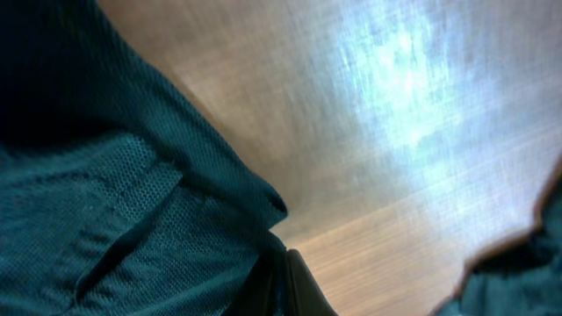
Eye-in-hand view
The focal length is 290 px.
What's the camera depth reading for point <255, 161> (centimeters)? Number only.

8.6

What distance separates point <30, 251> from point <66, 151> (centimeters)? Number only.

3.7

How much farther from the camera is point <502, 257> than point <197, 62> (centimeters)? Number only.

13.5

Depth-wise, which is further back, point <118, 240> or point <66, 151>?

point <118, 240>

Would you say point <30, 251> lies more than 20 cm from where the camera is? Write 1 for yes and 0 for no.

0

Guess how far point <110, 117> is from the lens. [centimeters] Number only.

6.5

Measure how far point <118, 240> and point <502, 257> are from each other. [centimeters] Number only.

23.9

